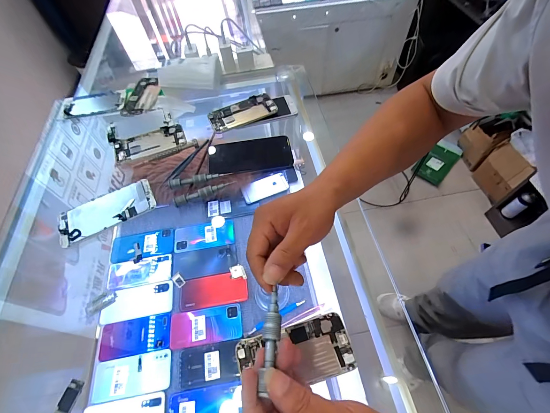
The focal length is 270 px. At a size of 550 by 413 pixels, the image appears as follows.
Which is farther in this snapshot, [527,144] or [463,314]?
[527,144]

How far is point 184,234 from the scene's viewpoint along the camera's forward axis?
715 millimetres

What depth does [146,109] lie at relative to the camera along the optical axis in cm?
58.7

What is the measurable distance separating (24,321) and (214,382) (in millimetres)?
1414

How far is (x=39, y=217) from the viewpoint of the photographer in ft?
5.001

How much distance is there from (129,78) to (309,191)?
4.071ft

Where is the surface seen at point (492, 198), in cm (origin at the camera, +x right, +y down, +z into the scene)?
(114.1, -4.3, 139.3)

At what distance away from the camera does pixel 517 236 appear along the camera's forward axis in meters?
0.555

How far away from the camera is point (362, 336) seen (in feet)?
3.678

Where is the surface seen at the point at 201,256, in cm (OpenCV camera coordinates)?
(-19.0, 12.9, 68.8)

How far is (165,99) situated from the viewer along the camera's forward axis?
1.919 feet

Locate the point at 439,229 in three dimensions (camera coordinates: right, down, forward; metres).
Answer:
(0.841, 0.119, 1.362)

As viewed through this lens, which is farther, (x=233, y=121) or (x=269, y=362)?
(x=233, y=121)

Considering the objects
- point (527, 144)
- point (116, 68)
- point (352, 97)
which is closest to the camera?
point (527, 144)

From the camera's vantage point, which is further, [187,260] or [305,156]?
[305,156]

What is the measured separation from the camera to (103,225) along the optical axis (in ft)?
1.421

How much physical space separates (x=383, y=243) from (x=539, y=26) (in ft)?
3.876

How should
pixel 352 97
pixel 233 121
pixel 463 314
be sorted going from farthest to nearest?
pixel 352 97, pixel 463 314, pixel 233 121

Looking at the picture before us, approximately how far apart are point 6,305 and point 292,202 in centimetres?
170.7

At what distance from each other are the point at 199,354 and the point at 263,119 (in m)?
0.509

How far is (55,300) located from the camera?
1508 millimetres

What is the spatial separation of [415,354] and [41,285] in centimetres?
188.2

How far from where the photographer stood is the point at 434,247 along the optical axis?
129.4cm
